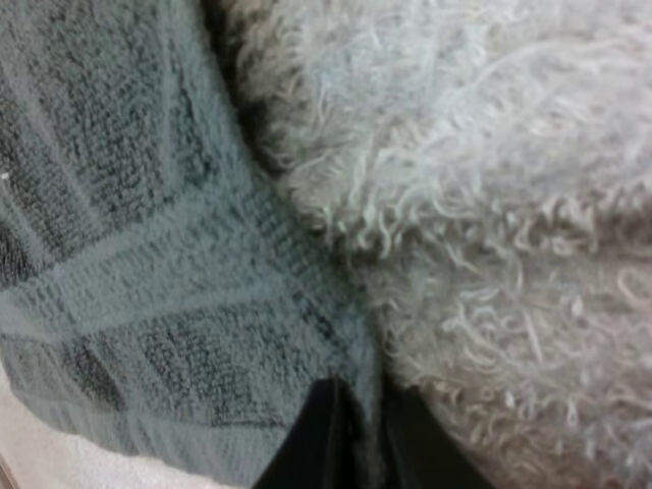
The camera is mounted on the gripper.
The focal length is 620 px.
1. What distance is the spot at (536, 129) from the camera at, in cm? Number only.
8.8
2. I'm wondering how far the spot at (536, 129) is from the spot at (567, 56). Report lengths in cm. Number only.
1.0
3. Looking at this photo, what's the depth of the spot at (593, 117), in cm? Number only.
8.5
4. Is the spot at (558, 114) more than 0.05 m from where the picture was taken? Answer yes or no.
Yes
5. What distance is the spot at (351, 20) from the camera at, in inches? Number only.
4.2
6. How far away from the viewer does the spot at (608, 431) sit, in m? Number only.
0.100
